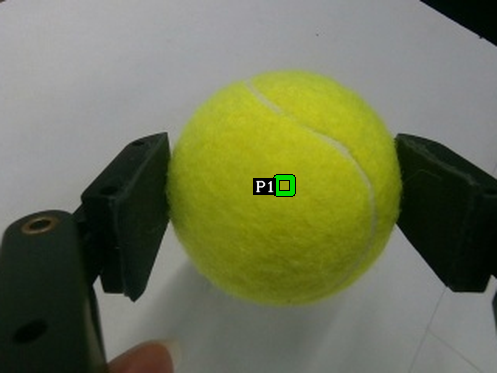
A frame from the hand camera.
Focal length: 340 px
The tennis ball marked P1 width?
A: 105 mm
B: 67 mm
B: 67 mm
